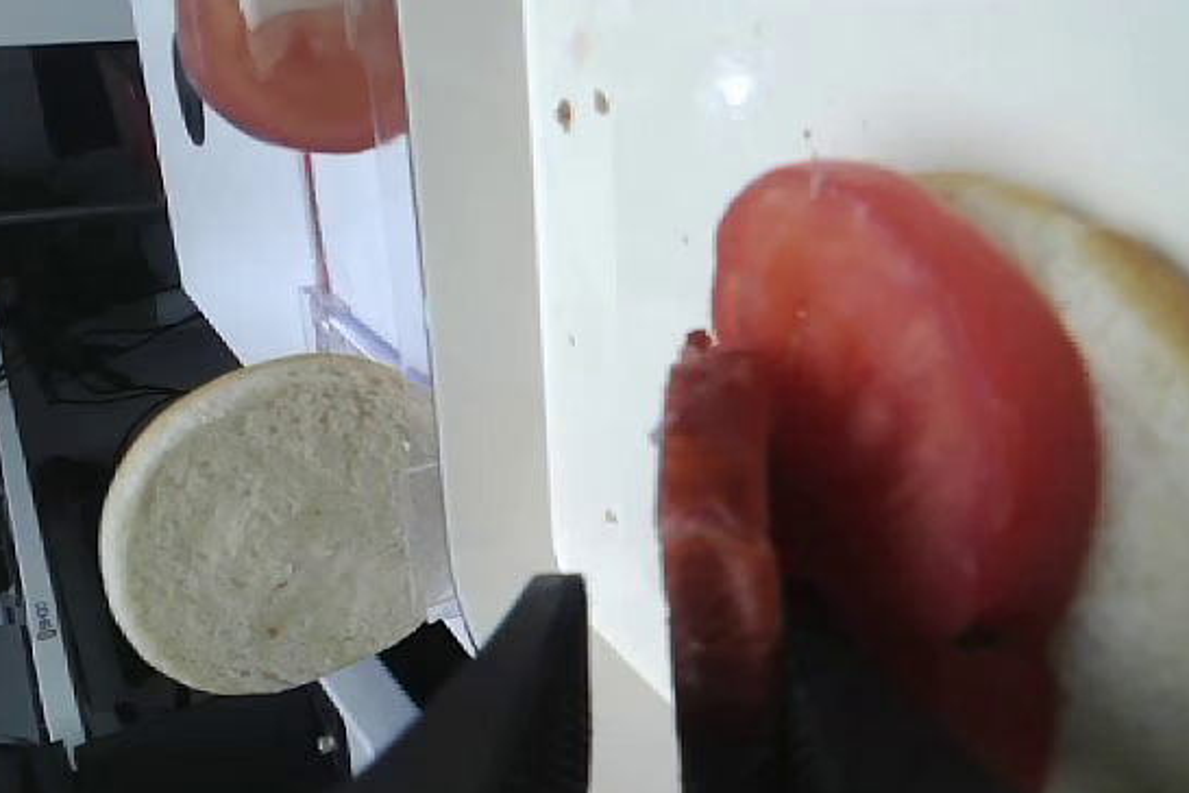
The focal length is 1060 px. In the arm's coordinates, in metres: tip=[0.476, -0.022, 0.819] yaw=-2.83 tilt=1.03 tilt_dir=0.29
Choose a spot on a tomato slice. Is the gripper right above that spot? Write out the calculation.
Tomato slice: at (325, 88)
Spot straight below the gripper: (971, 552)
Error right in the picture ≈ -0.157 m
Error up in the picture ≈ 0.046 m
Picture right, in the arm's axes = (cos(yaw), sin(yaw)) = (cos(-2.83), sin(-2.83)) = (-0.952, -0.307)
Picture up, in the arm's axes = (-sin(yaw), cos(yaw)) = (0.307, -0.952)
Move = error right × picture right + error up × picture up = -0.157 × (-0.952, -0.307) + 0.046 × (0.307, -0.952) = (0.164, 0.004) m
Target = tip + move = (0.476, -0.022) + (0.164, 0.004) = (0.640, -0.018) m
Distance to move = √(0.164² + 0.004²) = 0.164 m
Lined up (within 0.02 m)? 0.164 ≥ 0.02, so no
